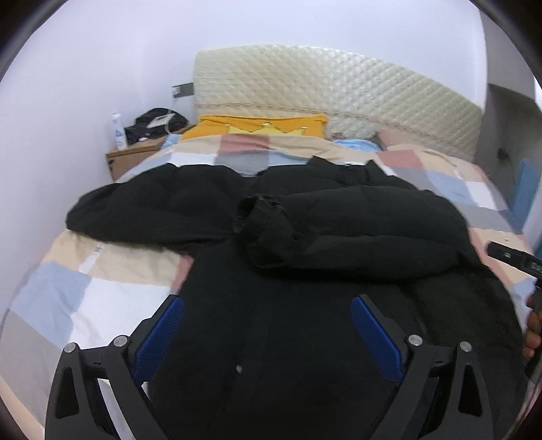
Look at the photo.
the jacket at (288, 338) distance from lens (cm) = 17.9
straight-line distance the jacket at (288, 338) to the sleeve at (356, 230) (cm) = 13.6
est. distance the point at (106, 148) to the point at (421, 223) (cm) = 131.0
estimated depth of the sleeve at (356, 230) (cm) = 21.8
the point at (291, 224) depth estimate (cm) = 23.1
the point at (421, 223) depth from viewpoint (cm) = 20.5
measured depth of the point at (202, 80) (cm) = 82.3
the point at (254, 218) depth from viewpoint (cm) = 22.6
